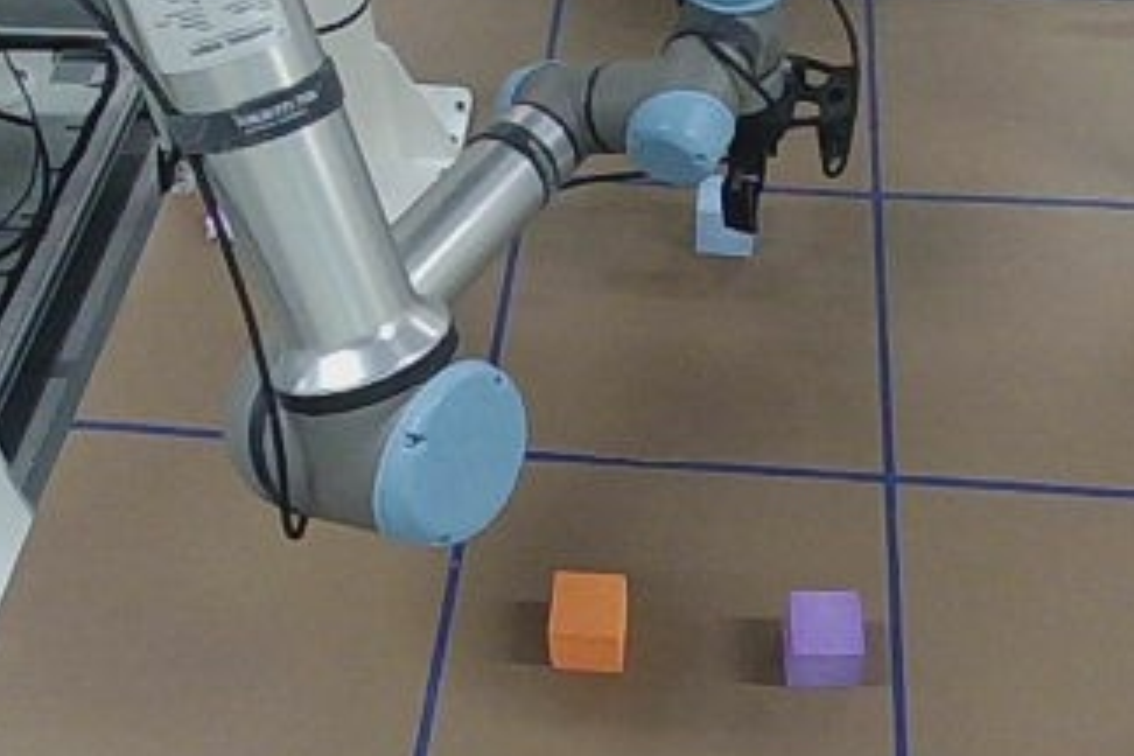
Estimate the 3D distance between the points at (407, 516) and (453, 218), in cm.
31.2
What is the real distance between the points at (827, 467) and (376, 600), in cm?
44.0
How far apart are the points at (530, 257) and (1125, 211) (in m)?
0.666
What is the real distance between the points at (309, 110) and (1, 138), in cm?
225.7
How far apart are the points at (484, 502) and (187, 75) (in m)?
0.296
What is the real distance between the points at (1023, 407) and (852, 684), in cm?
36.4
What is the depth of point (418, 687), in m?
1.105
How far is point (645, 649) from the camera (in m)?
1.127
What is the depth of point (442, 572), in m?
1.175
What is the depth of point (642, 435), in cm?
125.9
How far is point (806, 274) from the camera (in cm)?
139.1
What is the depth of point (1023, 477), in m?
1.234
